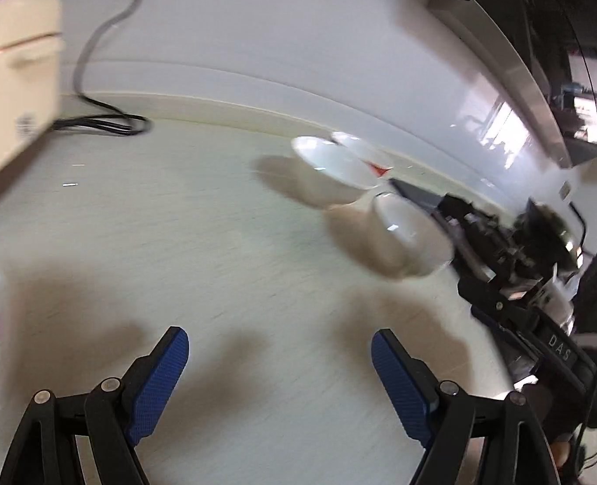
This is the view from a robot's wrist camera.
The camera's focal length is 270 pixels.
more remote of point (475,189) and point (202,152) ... point (475,189)
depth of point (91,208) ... 7.5 in
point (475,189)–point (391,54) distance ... 21.2 in
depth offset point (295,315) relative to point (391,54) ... -7.3 in
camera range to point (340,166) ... 13.6 in
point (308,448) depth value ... 5.1 in
